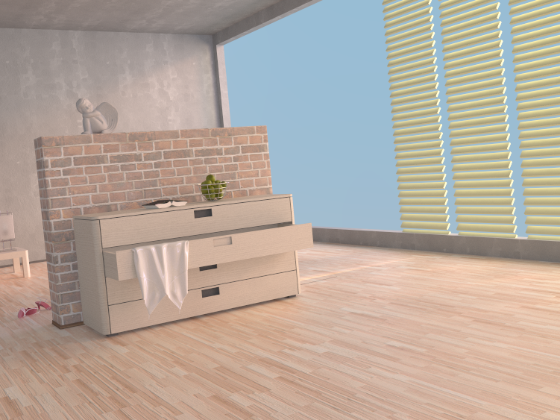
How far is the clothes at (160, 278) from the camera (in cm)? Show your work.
Opposite edges: (149, 245), (149, 316)
Physical size ≈ 34.8 cm
Size in pixels = 316 - 245 = 71 px
Focal length ≈ 660 px
Depth = focal length · physical size / size in pixels = 660 · 34.8 / 71 = 323.5 cm
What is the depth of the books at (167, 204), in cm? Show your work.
Opposite edges: (143, 205), (187, 202)
Physical size ≈ 24.1 cm
Size in pixels = √((187 - 143)² + (205 - 202)²) = 44 px
Depth = focal length · physical size / size in pixels = 660 · 24.1 / 44 = 361.5 cm
